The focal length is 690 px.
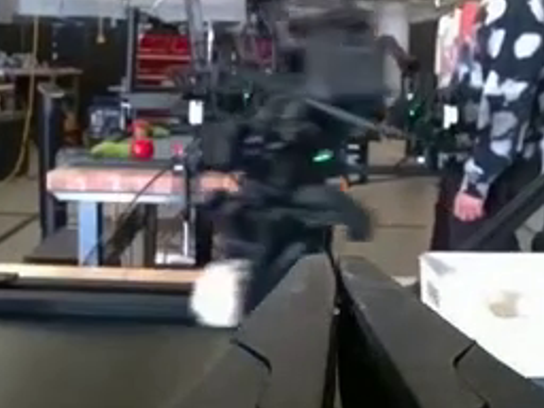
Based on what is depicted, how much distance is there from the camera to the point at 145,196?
1.792m

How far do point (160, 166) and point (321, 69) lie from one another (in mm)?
1347

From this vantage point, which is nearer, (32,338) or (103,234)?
(32,338)

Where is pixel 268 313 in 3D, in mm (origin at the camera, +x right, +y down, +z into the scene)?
(0, 13, 82)

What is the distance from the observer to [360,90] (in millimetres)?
494

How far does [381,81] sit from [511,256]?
327mm

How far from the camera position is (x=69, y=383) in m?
0.583

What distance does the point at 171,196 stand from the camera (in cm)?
180.4

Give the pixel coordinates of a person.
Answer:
[513, 37]

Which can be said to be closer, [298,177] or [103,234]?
[298,177]

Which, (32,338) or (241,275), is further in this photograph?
(32,338)

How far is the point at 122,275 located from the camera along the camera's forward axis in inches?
33.79

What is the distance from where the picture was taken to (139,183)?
1.781 m

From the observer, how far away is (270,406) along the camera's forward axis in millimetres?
62

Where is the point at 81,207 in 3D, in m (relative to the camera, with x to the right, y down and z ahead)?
(-0.491, 0.006, 1.785)

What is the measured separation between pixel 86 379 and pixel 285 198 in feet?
0.810

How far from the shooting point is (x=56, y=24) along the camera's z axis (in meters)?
4.849

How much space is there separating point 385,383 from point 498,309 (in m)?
0.689
